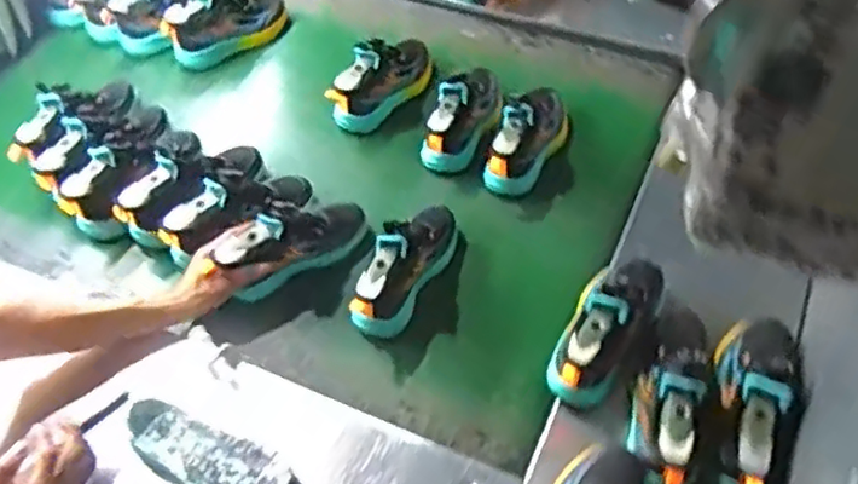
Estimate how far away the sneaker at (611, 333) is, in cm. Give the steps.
Edges: (649, 260), (561, 402)
Physical size across the line of sight ≈ 18.1 cm
Size in the image = √((649 - 561)² + (402 - 260)²) = 167 px
Focal length ≈ 770 px
Distance = focal length × physical size / size in the image = 770 × 18.1 / 167 = 83.5 cm
